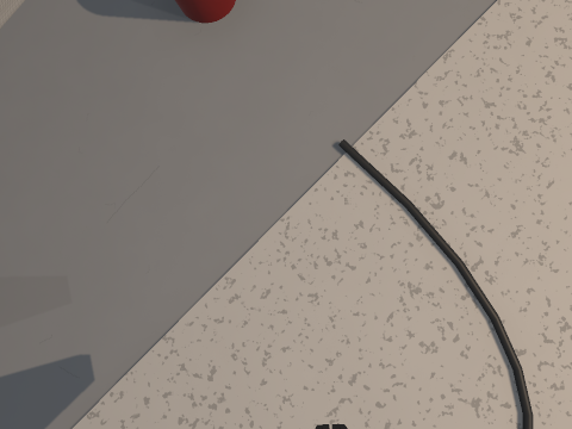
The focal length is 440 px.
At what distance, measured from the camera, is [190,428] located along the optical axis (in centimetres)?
32.3

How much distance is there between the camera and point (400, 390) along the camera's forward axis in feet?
1.04

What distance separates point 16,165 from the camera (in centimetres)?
37.4

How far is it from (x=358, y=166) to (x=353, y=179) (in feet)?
0.04

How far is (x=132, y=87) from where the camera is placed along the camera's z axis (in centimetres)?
38.0

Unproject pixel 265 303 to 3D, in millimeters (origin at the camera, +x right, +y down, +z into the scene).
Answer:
(-16, 68, 336)

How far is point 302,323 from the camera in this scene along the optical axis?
0.33 meters

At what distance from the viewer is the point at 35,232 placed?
0.36 meters

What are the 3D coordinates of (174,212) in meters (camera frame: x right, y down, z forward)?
(-0.090, -0.002, 0.357)

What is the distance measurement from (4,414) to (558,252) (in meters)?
0.44

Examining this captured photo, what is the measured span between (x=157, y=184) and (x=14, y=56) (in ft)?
0.59

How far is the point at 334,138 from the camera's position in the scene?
1.180ft

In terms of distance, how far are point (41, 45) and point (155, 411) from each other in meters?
0.33

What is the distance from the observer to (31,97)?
1.264 feet

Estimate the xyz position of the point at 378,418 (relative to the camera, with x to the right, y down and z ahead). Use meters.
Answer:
(0.067, 0.148, 0.315)

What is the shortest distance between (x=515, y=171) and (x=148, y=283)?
303 mm

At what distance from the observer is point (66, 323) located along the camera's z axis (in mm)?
346
